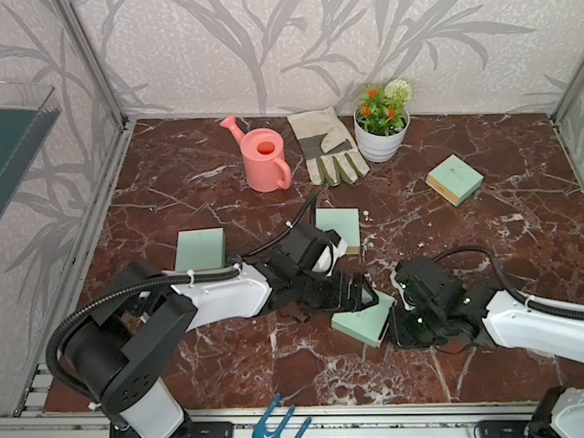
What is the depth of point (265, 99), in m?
1.241
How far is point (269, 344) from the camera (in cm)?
86.1
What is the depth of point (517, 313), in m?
0.578
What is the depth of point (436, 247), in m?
0.991
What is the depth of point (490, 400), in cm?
79.8
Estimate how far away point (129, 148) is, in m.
1.173
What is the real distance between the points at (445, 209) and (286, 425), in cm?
55.2
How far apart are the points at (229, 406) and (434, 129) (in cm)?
79.4
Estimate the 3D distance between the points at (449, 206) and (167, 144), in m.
0.710
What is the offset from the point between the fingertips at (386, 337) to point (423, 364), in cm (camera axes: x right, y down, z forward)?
6.5, 4.2, -1.9
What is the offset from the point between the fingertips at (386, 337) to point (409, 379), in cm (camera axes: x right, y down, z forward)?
3.5, 6.3, -3.5
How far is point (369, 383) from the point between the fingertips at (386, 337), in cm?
8.6
